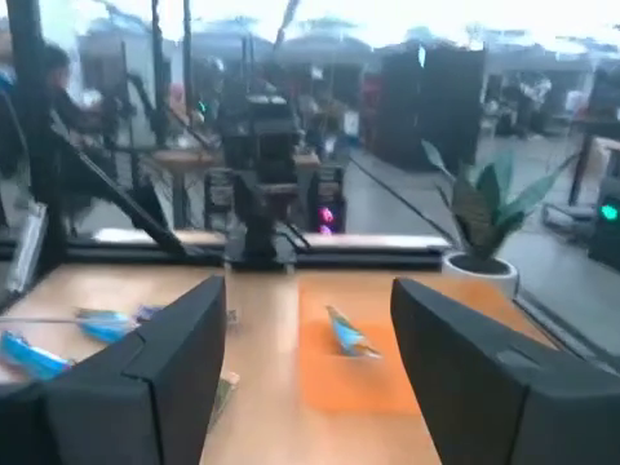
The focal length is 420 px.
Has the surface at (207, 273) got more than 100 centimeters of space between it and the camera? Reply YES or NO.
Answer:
NO
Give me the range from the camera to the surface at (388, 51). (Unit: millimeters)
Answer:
~3430 millimeters
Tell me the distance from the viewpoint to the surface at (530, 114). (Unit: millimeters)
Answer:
~3844 millimeters
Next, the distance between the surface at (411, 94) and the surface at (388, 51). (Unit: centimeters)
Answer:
~41.1 centimeters
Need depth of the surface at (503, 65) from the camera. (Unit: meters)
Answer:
~3.667 meters
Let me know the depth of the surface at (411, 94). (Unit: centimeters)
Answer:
~359.0 centimeters
